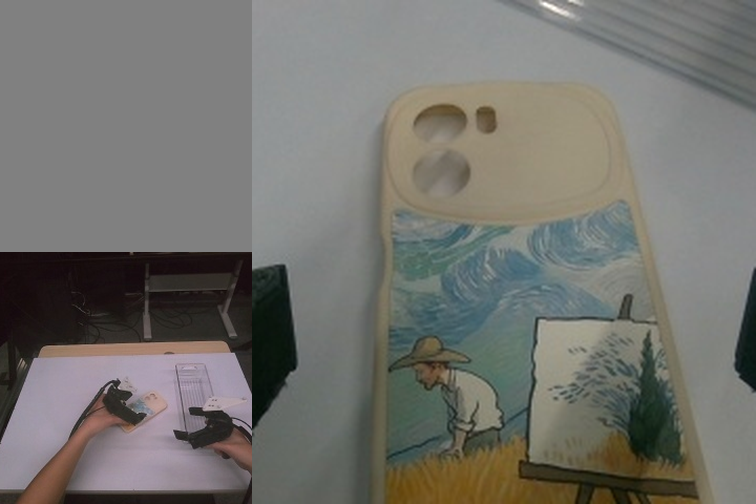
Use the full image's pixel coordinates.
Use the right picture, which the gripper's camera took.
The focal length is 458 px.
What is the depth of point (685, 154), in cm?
16.6
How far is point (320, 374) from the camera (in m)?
0.129
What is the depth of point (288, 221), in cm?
15.2
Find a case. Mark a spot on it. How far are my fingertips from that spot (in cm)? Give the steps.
Where the fingertips would meet: pixel (513, 282), depth ≈ 11.4 cm
Case: pixel (524, 305), depth ≈ 12.6 cm
Forward = object depth − fingertip depth = 12.6 − 11.4 = 1.2 cm
Right of the fingertips ≈ 0.4 cm
Down from the fingertips ≈ 0.7 cm
Distance = √(forward² + right² + down²) = √(1.2² + 0.4² + 0.7²) = 1.4 cm
